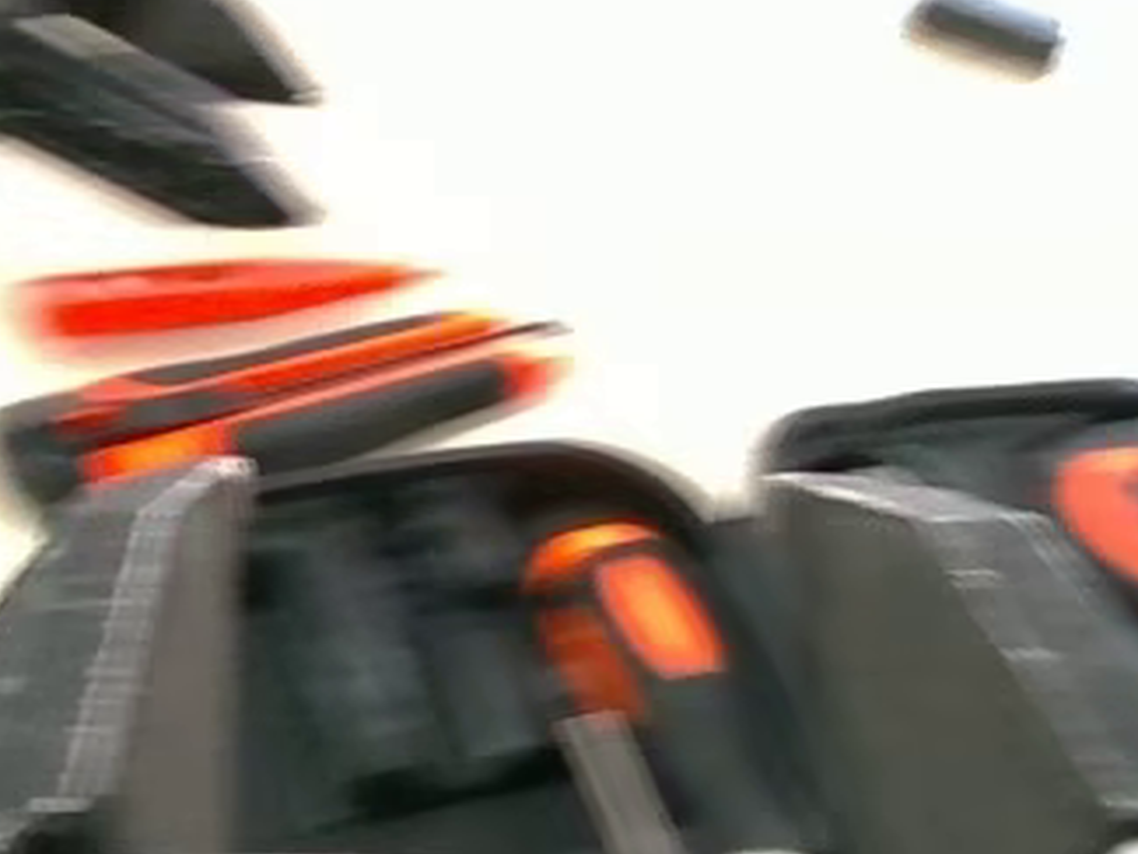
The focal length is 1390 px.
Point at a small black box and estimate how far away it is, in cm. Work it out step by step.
Location: (982, 26)
Opposite edges: (916, 4), (1058, 54)
Apparent size = √((1058 - 916)² + (54 - 4)²) = 151 px
True size ≈ 5.5 cm
Distance from the camera = focal length · true size / apparent size = 1390 · 5.5 / 151 = 50.6 cm
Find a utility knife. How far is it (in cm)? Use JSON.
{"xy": [278, 407], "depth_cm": 30.0}
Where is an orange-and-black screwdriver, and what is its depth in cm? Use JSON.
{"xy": [632, 638], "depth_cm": 23.8}
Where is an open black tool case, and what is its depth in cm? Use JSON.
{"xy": [365, 544], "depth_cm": 25.8}
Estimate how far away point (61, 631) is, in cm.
7.5
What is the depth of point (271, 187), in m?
0.317
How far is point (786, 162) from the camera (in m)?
0.424
